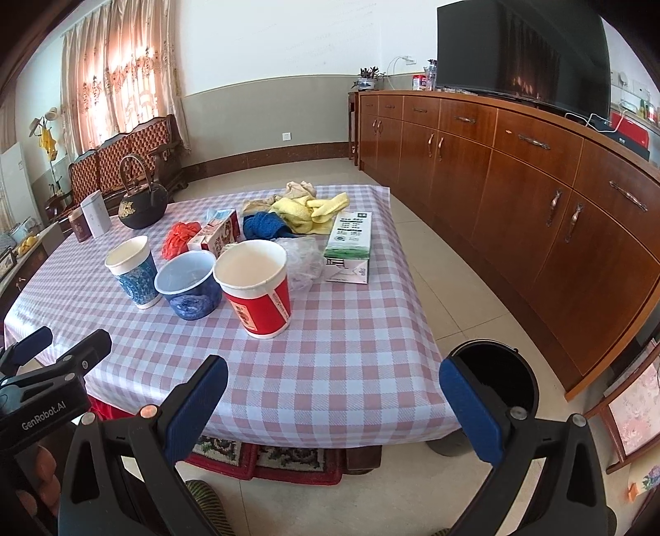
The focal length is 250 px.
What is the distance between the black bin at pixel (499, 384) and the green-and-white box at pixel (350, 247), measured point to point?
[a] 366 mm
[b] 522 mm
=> b
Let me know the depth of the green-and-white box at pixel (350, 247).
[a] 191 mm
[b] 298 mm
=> b
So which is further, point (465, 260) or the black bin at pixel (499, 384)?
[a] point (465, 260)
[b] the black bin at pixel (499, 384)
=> a
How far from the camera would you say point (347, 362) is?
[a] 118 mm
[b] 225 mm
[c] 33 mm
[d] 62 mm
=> b
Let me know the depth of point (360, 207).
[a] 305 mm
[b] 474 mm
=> b
